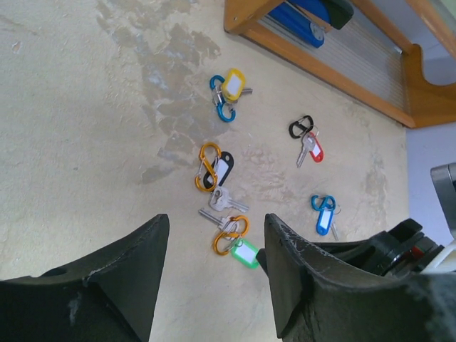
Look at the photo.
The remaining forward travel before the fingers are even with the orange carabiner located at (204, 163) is 0.115 metres.
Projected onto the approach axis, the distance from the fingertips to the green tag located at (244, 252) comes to 0.059 metres.
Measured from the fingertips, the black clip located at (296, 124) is 0.261 metres away.
